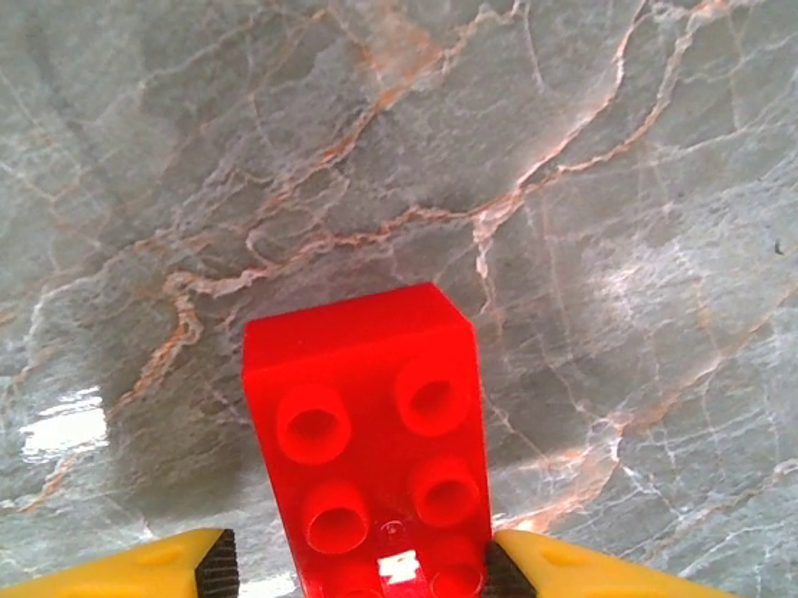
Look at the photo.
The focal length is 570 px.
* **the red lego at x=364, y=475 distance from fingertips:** 2 cm
